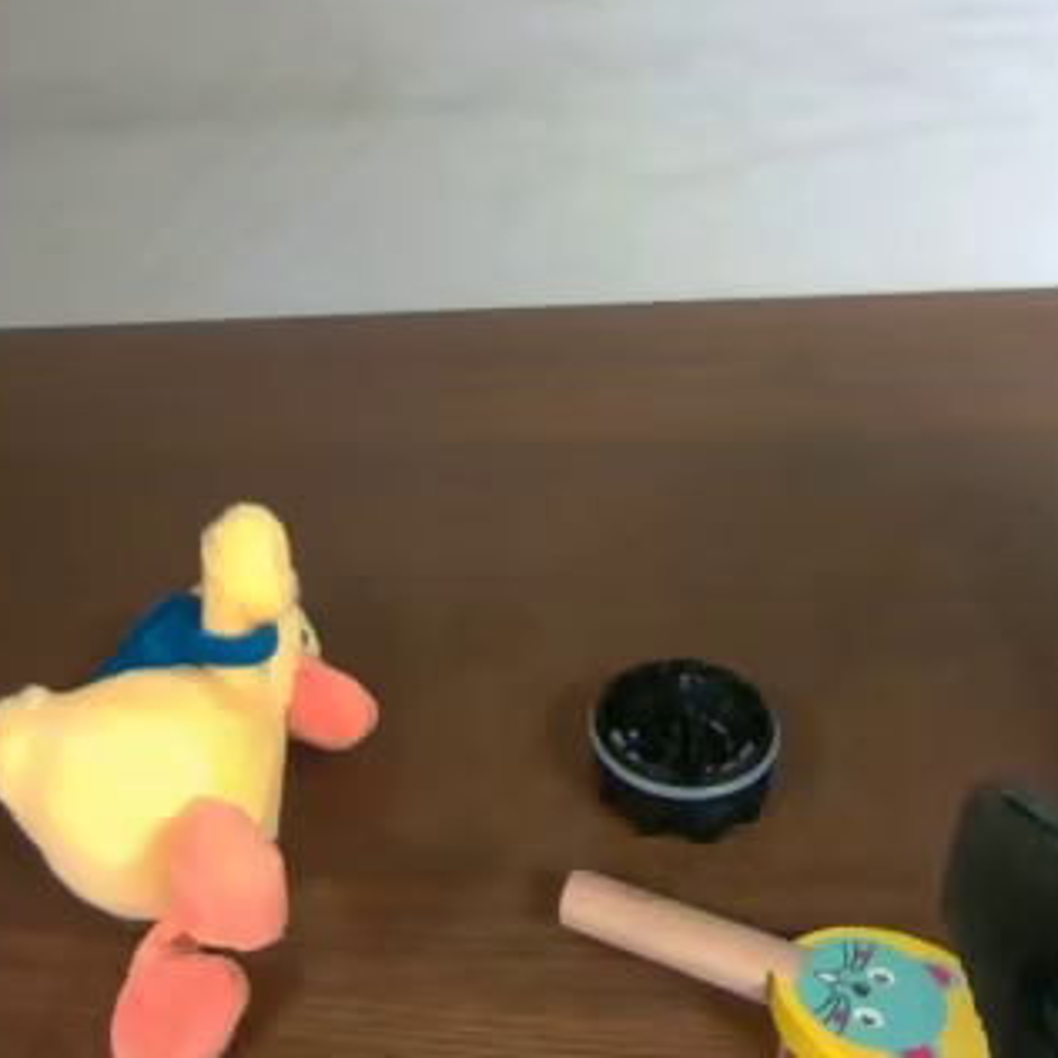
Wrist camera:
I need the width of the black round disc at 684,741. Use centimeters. 5.0
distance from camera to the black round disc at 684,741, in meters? 0.303
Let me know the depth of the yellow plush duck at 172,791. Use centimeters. 26.7
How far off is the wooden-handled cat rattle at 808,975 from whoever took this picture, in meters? 0.242
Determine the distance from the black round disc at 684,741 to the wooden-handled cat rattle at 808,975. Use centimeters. 7.3
